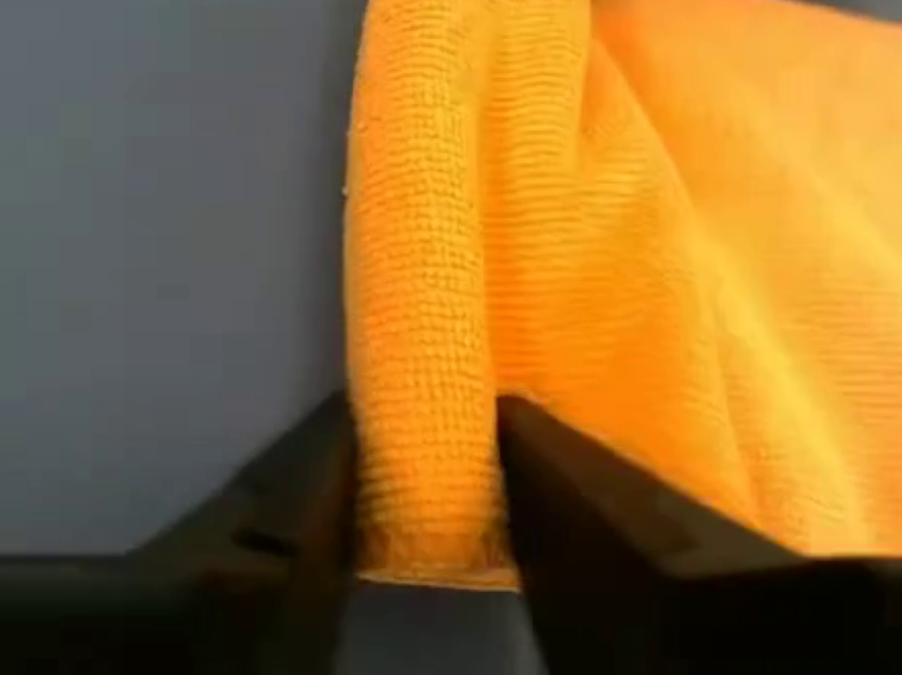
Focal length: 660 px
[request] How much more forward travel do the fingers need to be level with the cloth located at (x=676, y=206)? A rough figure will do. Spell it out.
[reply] one inch
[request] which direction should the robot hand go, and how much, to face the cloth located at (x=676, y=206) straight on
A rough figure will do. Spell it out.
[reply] right two inches; up one inch
